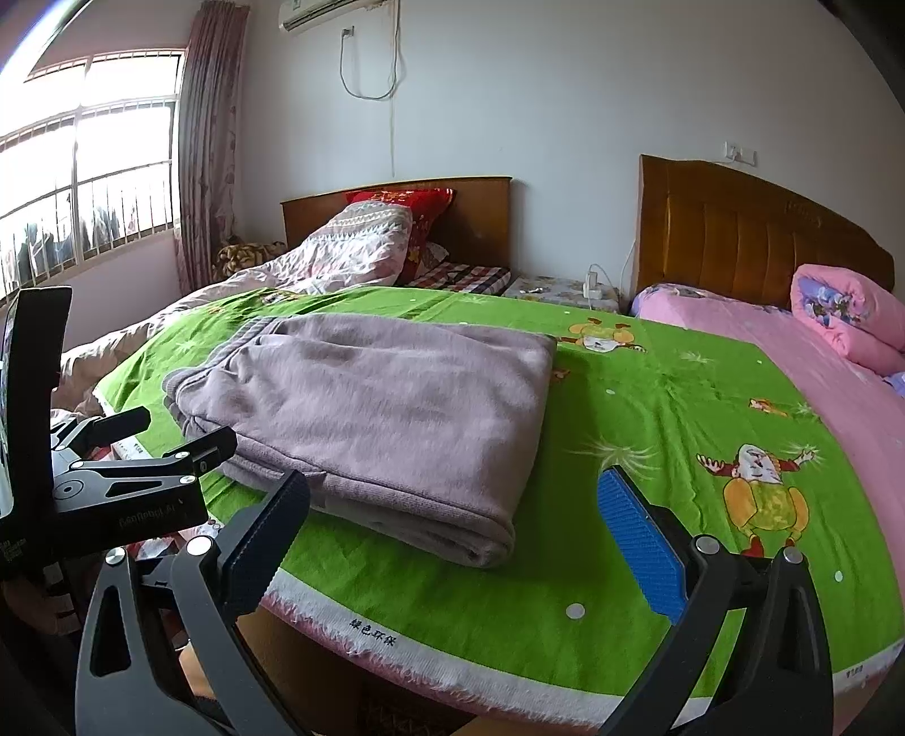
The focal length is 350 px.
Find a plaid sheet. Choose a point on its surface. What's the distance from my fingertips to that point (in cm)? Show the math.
Where the fingertips would meet: pixel (458, 470), depth ≈ 12.9 cm
Plaid sheet: pixel (451, 277), depth ≈ 149.5 cm
Ahead = object depth - fingertip depth = 149.5 - 12.9 = 136.6 cm
Right of the fingertips ≈ -2.0 cm
Down from the fingertips ≈ -46.2 cm
Distance = √(ahead² + right² + down²) = √(136.6² + (-2.0)² + (-46.2)²) = 144.2 cm
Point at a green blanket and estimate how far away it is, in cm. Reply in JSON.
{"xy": [718, 438], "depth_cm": 24.3}
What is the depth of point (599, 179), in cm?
132.8
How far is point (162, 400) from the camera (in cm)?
31.1
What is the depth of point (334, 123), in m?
1.60
